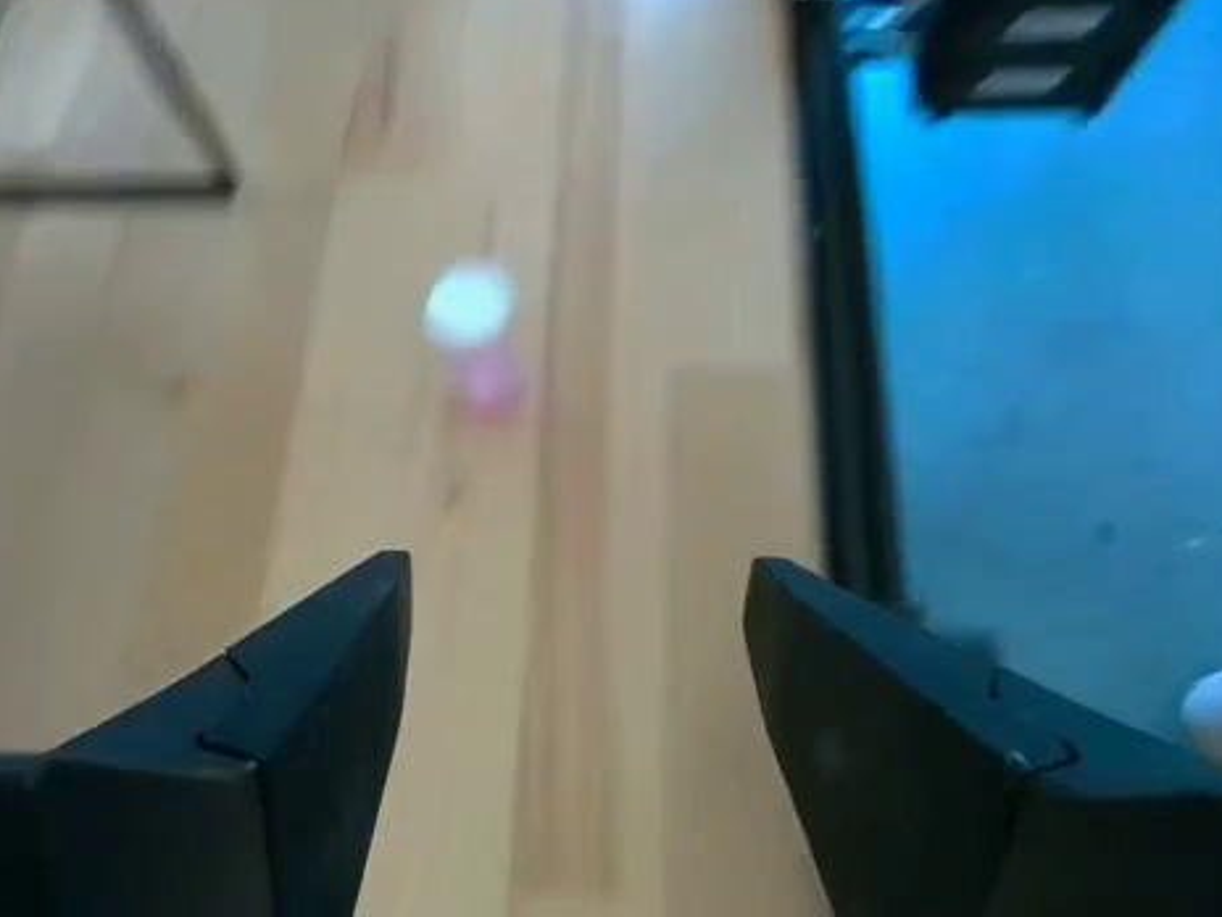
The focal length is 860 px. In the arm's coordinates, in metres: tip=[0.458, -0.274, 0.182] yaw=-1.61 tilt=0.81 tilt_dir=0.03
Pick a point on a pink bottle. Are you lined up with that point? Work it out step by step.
Pink bottle: pixel (478, 338)
Going straight down, the gripper lands at: (583, 758)
Offset right in the picture ≈ -0.028 m
Offset up in the picture ≈ 0.116 m
Picture right, in the arm's axes = (cos(yaw), sin(yaw)) = (cos(-1.61), sin(-1.61)) = (-0.039, -0.999)
Picture up, in the arm's axes = (-sin(yaw), cos(yaw)) = (0.999, -0.039)
Move = offset right × picture right + offset up × picture up = -0.028 × (-0.039, -0.999) + 0.116 × (0.999, -0.039) = (0.117, 0.023) m
New position = tip + move = (0.458, -0.274) + (0.117, 0.023) = (0.575, -0.251) m
Distance to move = √(0.117² + 0.023²) = 0.119 m
Lined up (within 0.02 m)? 0.119 ≥ 0.02, so no
